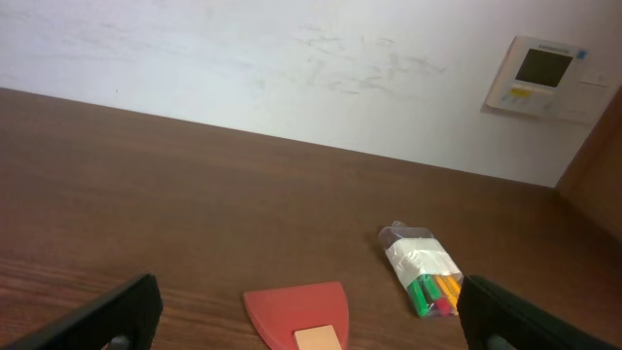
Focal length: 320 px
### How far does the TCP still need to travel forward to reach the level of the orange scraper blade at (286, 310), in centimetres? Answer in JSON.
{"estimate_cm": 13.1}

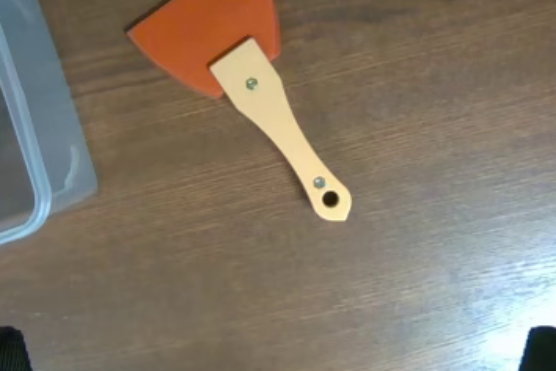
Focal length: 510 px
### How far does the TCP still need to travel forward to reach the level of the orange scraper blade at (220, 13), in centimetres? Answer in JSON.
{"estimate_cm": 27.0}

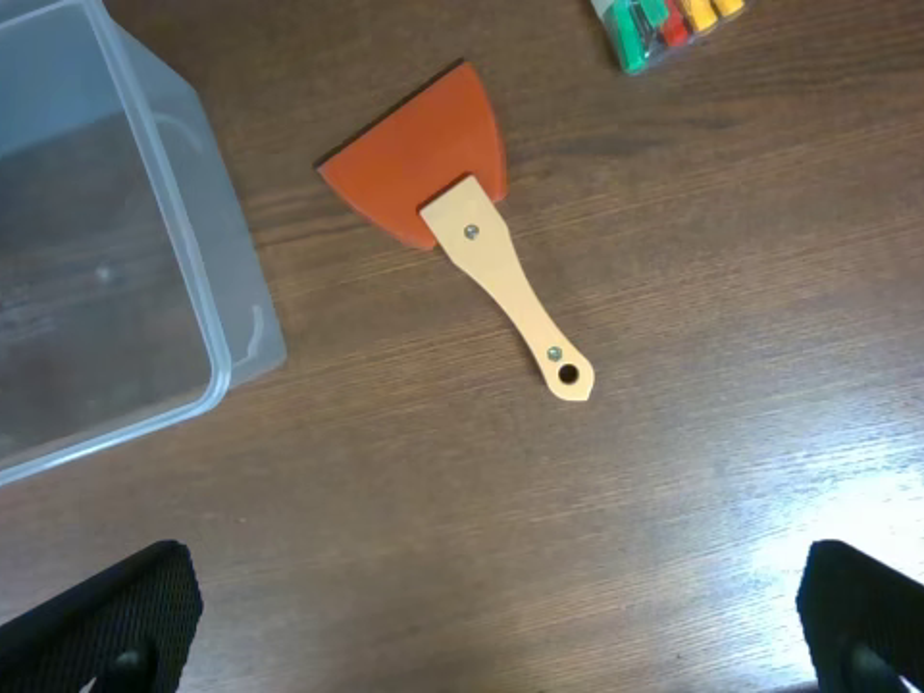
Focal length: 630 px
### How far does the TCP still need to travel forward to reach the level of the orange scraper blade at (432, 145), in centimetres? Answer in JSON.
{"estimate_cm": 27.0}

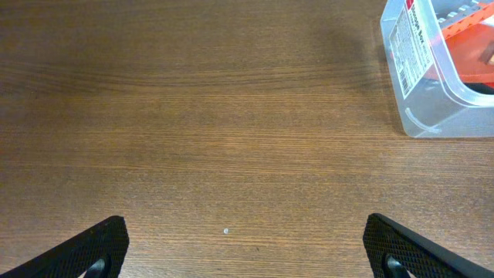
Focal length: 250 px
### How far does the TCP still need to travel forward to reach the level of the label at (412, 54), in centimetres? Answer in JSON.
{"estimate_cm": 16.1}

